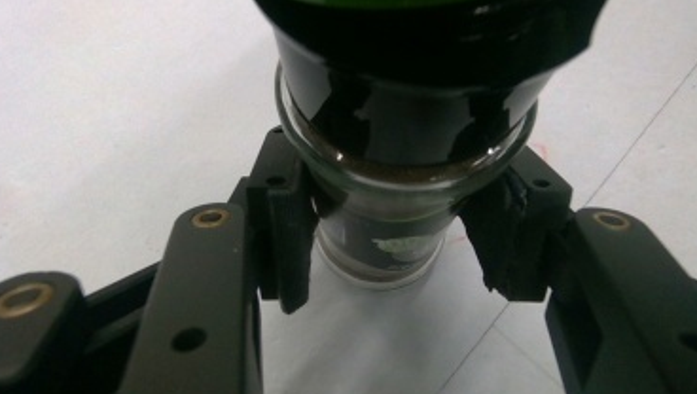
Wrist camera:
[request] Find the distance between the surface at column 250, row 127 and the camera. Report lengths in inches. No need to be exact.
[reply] 6 inches.
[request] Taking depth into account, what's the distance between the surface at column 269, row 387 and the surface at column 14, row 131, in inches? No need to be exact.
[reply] 5 inches.
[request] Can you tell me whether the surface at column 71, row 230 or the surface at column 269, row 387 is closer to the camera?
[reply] The surface at column 269, row 387.
